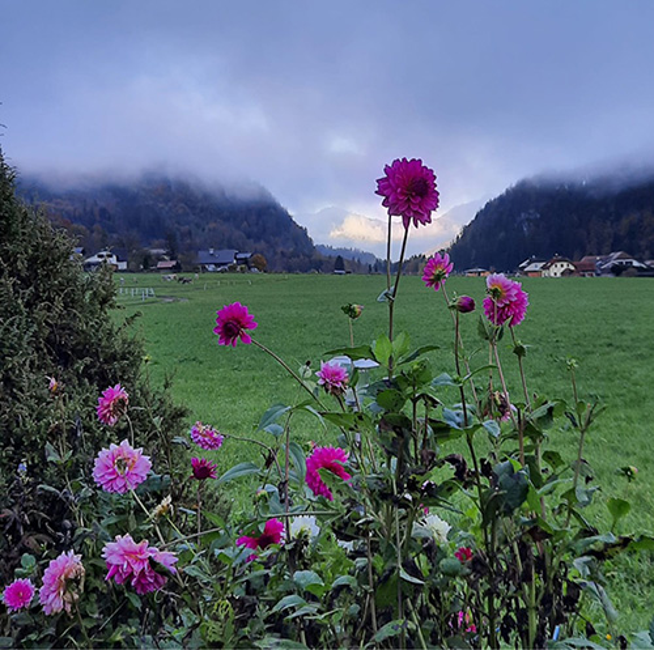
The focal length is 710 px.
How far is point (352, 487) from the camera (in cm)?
113.7
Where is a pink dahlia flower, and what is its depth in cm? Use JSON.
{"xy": [136, 564], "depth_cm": 118.8}
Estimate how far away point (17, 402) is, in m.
1.625
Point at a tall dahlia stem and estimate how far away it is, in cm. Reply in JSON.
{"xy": [394, 296], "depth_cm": 115.7}
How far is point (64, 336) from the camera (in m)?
1.775
